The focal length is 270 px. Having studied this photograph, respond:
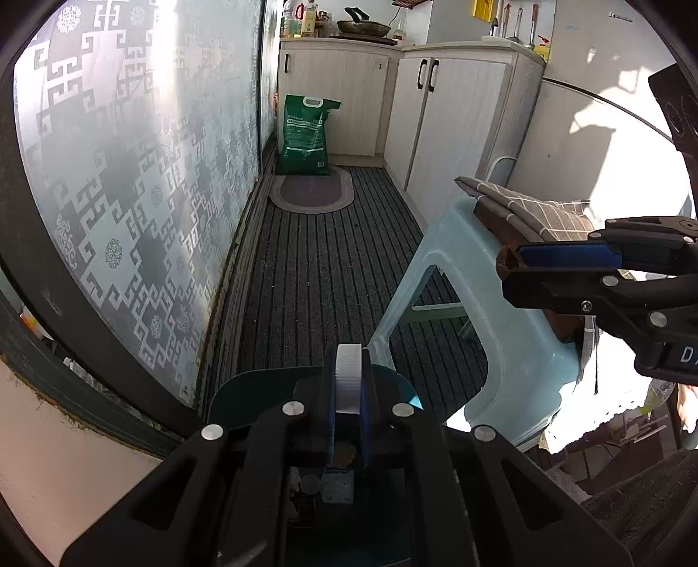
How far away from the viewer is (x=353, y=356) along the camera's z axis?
108 mm

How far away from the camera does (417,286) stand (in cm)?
35.0

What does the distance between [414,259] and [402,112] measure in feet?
3.35

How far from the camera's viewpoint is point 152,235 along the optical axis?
25.7 cm

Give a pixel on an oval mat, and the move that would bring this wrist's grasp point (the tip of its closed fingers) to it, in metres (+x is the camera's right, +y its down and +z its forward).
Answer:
(312,196), offset (-0.147, -0.430, 0.969)

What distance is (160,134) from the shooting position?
0.23 meters

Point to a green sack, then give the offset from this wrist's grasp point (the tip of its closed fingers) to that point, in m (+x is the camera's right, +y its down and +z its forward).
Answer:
[306, 135], offset (-0.196, -0.772, 1.001)

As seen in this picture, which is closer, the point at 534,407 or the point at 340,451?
the point at 534,407

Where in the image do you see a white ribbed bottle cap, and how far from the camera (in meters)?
[349, 376], 0.100 meters

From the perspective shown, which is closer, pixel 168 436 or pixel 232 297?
pixel 168 436

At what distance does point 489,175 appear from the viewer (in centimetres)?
56.5

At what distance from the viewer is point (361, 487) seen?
0.39 m

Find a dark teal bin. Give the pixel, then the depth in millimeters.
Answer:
(244,395), 272 millimeters

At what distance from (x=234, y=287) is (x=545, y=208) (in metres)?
0.62

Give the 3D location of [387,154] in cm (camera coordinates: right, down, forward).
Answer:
(21.6, -72.1, 130.1)

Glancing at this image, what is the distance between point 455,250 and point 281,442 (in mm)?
258

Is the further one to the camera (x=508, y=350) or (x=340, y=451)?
(x=340, y=451)

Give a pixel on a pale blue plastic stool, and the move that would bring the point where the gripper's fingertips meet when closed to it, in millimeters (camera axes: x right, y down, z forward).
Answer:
(458, 279), offset (115, -44, 129)

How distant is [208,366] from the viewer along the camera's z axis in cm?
42.7

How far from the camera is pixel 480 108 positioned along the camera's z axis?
50.7cm

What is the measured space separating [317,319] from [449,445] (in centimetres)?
61.7

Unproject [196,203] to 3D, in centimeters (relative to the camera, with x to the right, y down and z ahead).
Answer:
(-25.3, -14.3, 38.4)
